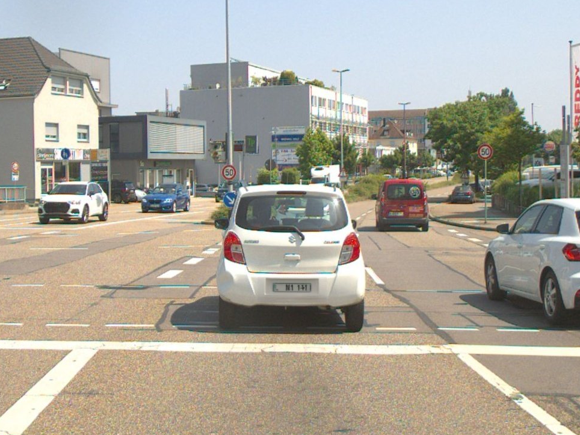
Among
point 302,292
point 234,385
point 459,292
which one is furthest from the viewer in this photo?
point 459,292

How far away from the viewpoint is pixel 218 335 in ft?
33.1

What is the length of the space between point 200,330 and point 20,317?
2.34 metres

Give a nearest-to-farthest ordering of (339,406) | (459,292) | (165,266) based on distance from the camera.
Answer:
(339,406)
(459,292)
(165,266)

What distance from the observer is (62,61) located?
7657 cm

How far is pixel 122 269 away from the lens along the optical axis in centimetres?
1771

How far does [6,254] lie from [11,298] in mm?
7838

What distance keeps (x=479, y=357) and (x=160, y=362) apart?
2882 mm

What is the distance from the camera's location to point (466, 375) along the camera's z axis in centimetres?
826

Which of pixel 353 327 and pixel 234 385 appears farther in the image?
pixel 353 327

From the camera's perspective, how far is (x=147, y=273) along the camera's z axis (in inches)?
674

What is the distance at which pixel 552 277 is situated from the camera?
11.5 meters

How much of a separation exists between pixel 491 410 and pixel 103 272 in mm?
11149

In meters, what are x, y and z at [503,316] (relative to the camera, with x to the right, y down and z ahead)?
(2.58, 1.14, 12.03)

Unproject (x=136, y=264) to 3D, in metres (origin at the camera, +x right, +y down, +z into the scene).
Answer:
(-3.01, 0.88, 18.98)

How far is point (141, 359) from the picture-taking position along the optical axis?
8.64 m

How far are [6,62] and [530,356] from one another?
7077cm

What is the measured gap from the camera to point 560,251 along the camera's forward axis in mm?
11259

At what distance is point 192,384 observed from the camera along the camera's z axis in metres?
7.71

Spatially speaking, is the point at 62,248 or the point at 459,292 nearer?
the point at 459,292

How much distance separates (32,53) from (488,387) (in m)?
71.1

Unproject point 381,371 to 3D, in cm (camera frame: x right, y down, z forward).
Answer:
(77, 124, 836)

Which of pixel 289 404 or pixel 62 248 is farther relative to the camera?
pixel 62 248
